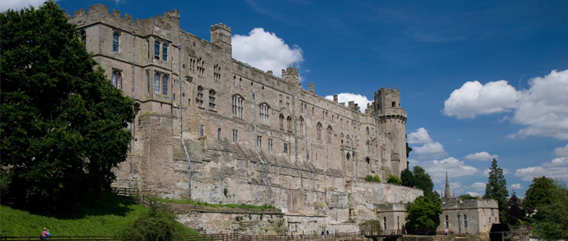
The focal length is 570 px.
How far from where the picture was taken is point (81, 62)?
122ft

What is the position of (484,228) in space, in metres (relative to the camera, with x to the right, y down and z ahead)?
(25.54, 13.78, 72.69)

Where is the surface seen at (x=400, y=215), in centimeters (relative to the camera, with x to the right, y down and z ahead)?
(1623, 1314, 7925)

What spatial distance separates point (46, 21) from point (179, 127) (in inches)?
749

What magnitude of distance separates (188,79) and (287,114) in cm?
2122

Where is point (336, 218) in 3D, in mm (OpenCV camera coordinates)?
(6762, 12691, 74188)

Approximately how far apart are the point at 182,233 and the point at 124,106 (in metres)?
10.0

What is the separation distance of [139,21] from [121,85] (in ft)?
20.5

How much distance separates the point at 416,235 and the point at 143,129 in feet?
140

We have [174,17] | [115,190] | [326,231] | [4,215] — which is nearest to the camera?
[4,215]

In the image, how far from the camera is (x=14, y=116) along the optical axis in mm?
33250

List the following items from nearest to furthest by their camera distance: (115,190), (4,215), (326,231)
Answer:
(4,215), (115,190), (326,231)

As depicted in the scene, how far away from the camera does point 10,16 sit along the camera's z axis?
36031 millimetres

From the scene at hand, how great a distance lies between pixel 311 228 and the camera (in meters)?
62.0

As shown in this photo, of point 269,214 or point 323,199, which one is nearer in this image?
point 269,214

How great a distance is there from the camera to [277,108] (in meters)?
71.8

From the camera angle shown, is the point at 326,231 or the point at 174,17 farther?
the point at 326,231

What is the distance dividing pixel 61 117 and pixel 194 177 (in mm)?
17869

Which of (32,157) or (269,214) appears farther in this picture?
(269,214)

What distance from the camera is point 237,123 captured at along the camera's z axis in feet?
206

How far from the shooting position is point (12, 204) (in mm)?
34406

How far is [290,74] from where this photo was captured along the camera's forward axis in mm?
78375

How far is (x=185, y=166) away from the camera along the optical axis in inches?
1989
